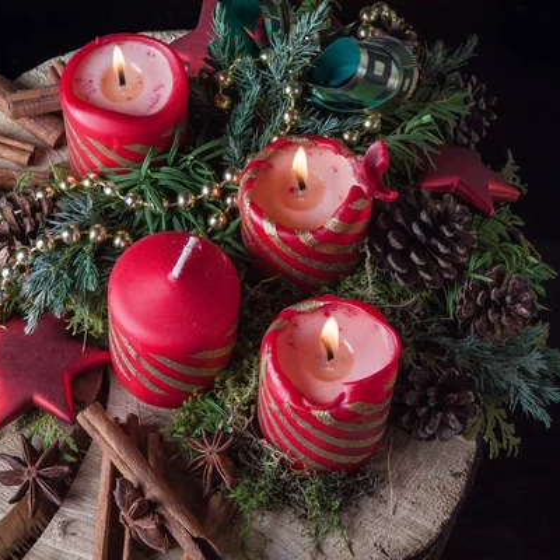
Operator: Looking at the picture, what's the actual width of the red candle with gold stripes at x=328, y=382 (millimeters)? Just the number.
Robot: 58
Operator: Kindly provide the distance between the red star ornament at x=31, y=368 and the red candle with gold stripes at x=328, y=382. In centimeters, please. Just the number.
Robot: 14.6
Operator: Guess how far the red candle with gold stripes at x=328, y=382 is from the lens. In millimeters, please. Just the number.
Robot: 588
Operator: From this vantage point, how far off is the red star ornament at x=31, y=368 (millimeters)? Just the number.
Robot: 644
